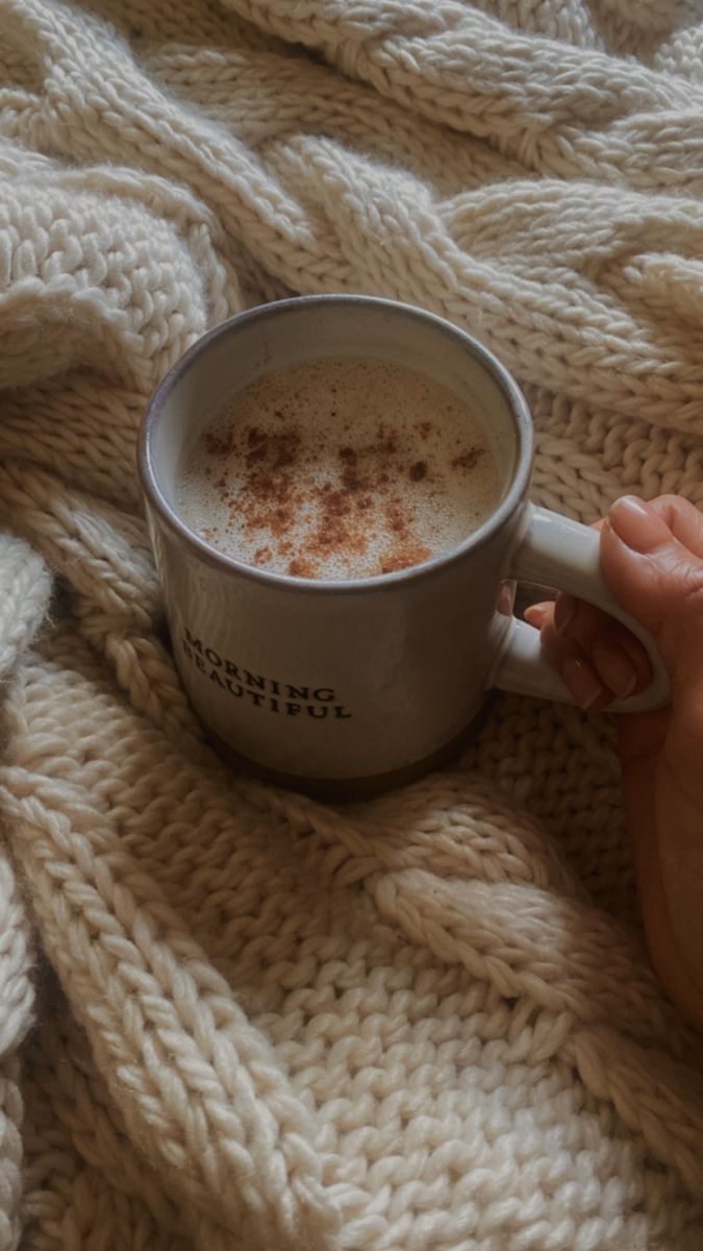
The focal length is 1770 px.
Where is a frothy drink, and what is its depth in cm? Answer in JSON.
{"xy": [337, 470], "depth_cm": 42.7}
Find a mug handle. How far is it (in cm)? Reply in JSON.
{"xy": [582, 580], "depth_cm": 40.5}
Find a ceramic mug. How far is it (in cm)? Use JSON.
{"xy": [379, 630], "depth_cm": 38.1}
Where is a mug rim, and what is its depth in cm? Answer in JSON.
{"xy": [377, 578], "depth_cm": 37.0}
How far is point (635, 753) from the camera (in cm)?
45.5
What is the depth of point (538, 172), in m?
0.489
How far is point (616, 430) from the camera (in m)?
0.462
